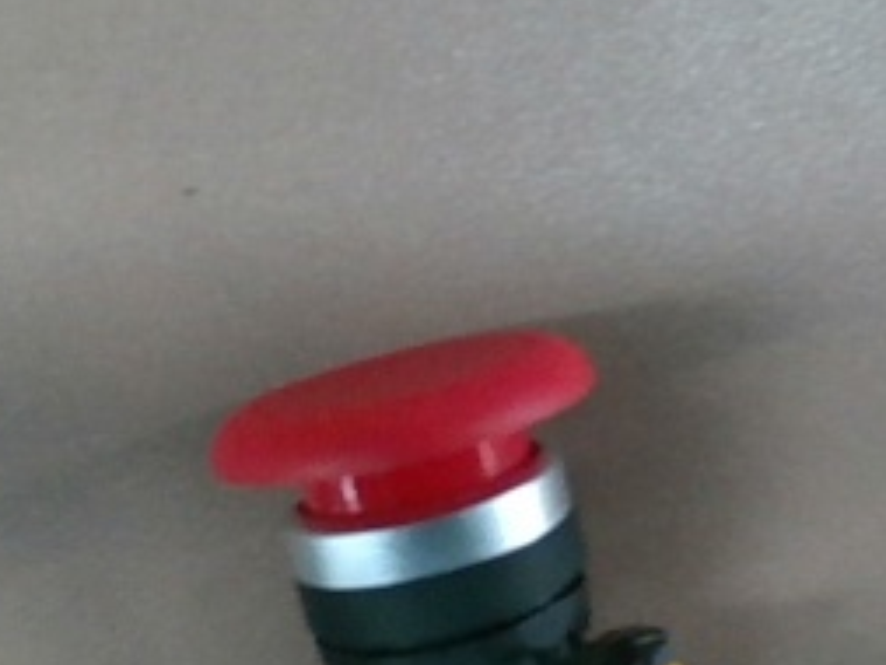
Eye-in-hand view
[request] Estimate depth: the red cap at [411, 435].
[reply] 13.5 centimeters
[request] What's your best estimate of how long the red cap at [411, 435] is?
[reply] 3.8 centimeters
